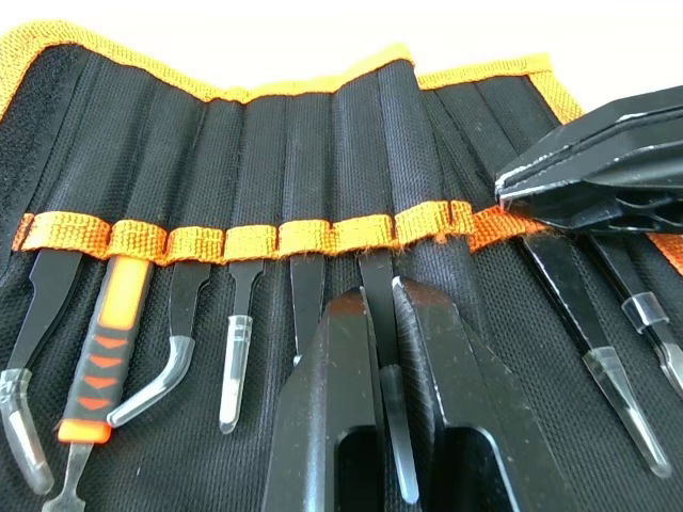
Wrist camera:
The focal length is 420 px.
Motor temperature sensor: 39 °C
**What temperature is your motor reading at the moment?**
My motor is reading 39 °C.

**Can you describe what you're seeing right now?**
I see a black fabric tool roll with orange trim holding a row of tools, most of them black with clear tip covers, with dark gripper jaws in front.

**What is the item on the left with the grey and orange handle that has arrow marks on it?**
It's a small hand tool with a thin metal tip, held in the pouch.

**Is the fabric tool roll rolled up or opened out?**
It's opened out, with the tools showing.

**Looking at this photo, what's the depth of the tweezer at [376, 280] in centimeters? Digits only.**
10.2

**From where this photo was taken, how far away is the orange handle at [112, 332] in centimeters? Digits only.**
9.6

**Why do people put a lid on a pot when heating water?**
A lid keeps the heat in, so the water boils faster.

